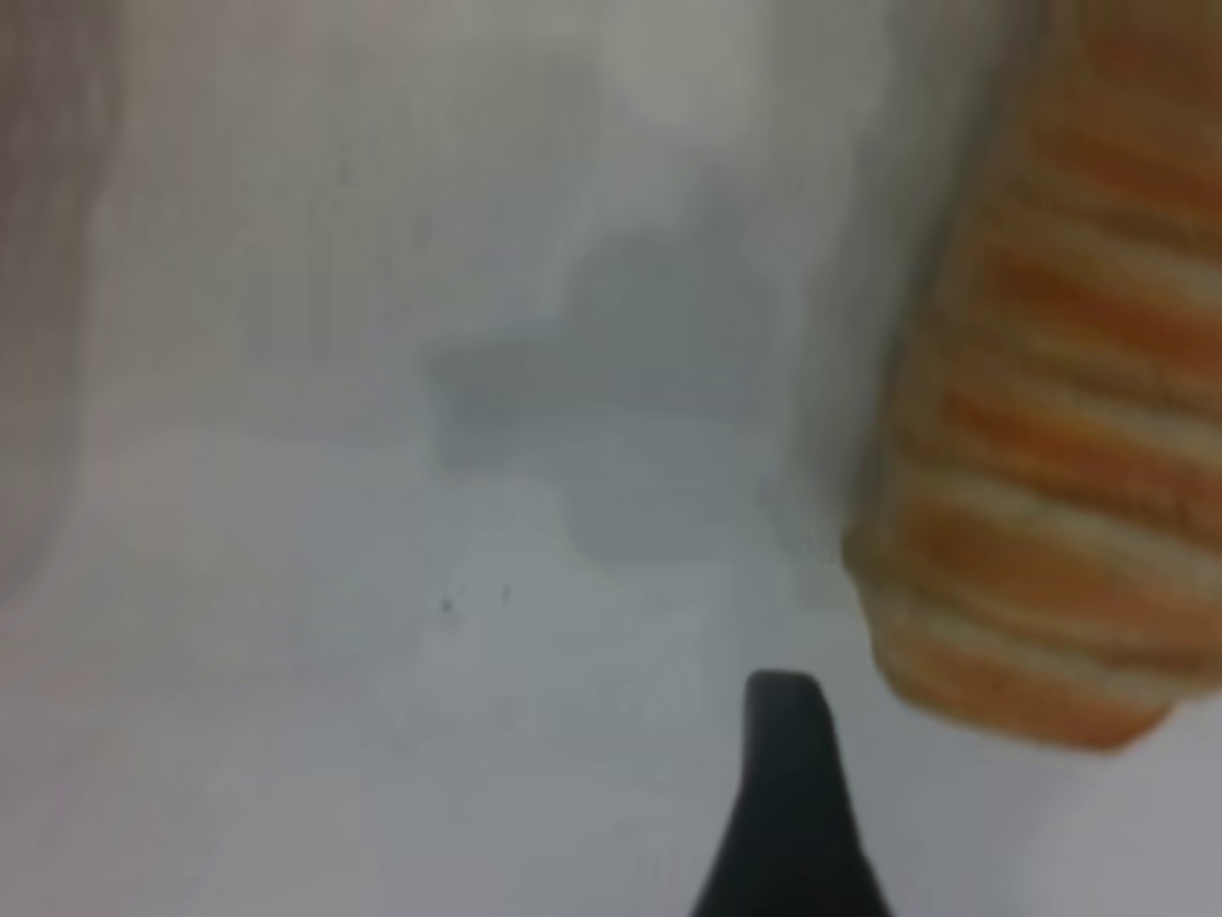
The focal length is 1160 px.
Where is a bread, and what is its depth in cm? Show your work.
Pixel: (1033, 553)
Opposite edges: (1033, 65), (1033, 738)
Size in pixels = 738 - 65 = 673 px
Actual size ≈ 9.5 cm
Distance = focal length * actual size / size in pixels = 1160 * 9.5 / 673 = 16.4 cm
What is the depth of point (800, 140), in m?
0.173
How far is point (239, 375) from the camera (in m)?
0.181
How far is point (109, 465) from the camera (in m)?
0.185
